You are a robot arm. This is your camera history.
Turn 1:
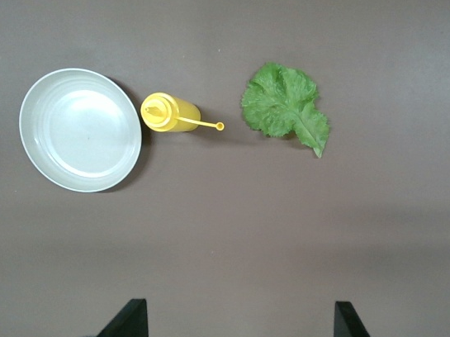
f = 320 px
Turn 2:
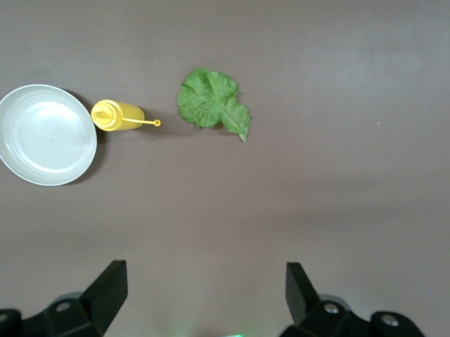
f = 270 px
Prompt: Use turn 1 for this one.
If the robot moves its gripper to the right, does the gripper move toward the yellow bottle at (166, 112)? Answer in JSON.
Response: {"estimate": false}

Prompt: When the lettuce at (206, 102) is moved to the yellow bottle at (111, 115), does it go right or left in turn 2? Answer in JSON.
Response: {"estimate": "left"}

